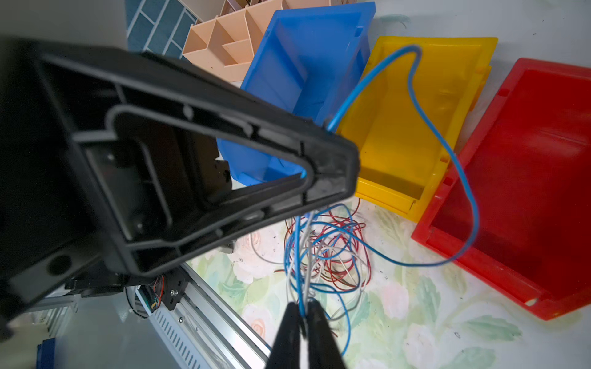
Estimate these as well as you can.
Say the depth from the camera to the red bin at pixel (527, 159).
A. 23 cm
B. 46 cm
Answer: A
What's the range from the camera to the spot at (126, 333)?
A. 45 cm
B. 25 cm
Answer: A
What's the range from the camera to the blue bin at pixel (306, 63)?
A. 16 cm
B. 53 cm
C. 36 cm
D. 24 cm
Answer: C
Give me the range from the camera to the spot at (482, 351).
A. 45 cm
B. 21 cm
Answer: B
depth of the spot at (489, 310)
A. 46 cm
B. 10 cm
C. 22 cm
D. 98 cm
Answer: C
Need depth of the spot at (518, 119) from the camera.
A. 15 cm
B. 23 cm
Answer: B
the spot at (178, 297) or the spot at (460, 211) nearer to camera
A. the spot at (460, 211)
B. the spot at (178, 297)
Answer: A
